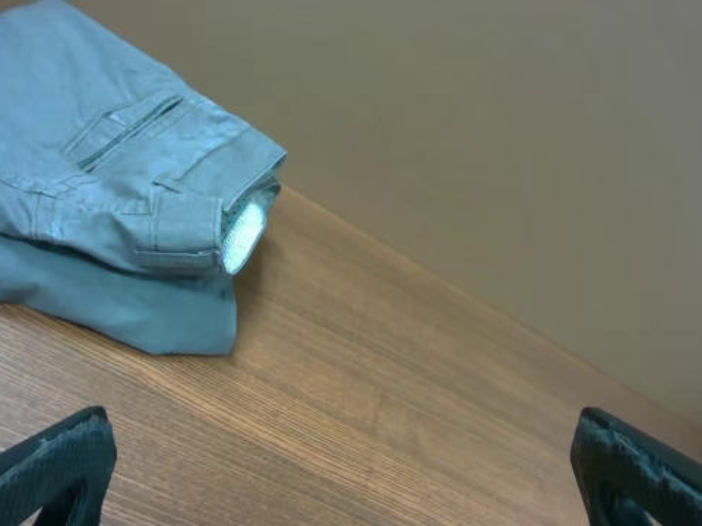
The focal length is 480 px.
From the lens, the surface at (x=560, y=351) is about 662 mm away.
The camera is separated from the surface at (x=511, y=53) by 500 mm.
Between the surface at (x=220, y=498) and the surface at (x=307, y=316), the one that lies farther from the camera is the surface at (x=307, y=316).
The surface at (x=522, y=190) sits 569 mm from the camera.
Seen from the camera, the surface at (x=204, y=292) lies at a depth of 305 mm.
Looking through the camera, the surface at (x=397, y=97) is about 536 mm away.
